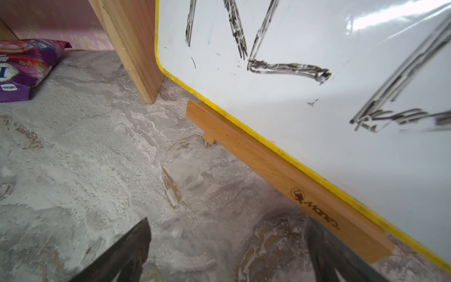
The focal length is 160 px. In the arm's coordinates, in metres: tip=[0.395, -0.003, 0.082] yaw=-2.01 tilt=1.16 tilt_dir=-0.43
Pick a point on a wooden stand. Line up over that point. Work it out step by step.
Wooden stand: at (268, 161)
Going straight down, the gripper lands at: (227, 246)
Offset right in the image ≈ 0.034 m
Offset up in the image ≈ 0.047 m
Image right, in the arm's axes = (cos(yaw), sin(yaw)) = (cos(-2.01), sin(-2.01)) = (-0.425, -0.905)
Image up, in the arm's axes = (-sin(yaw), cos(yaw)) = (0.905, -0.425)
Move = offset right · image right + offset up · image up = 0.034 · (-0.425, -0.905) + 0.047 · (0.905, -0.425) = (0.028, -0.051) m
New position = tip + move = (0.395, -0.003) + (0.028, -0.051) = (0.423, -0.054) m
Length of the move = √(0.028² + (-0.051)²) = 0.058 m
Lined up to begin with (within 0.02 m)? 0.058 ≥ 0.02, so no
